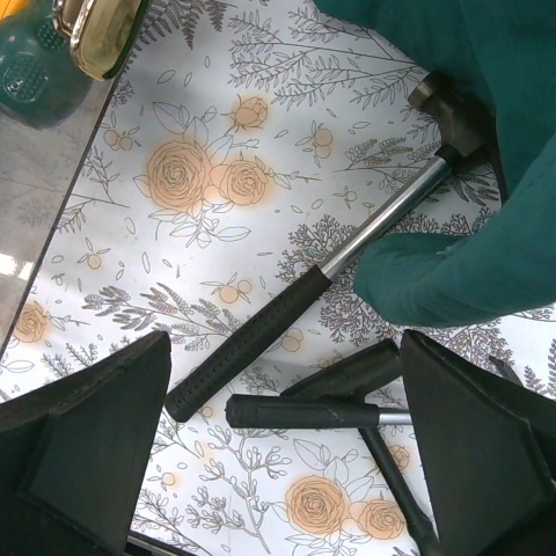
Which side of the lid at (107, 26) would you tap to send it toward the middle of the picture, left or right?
Left.
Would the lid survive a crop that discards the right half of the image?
Yes.
